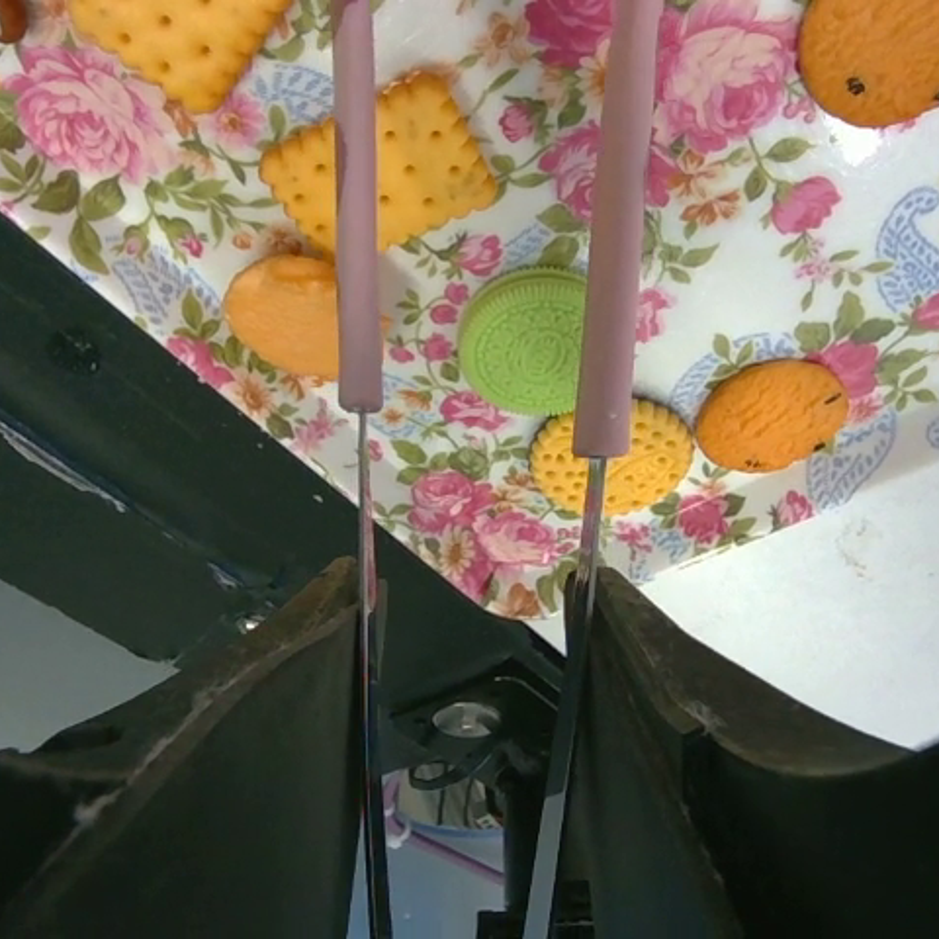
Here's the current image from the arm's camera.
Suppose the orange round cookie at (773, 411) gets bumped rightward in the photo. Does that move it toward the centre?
No.
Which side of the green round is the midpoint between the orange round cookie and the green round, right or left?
Right.
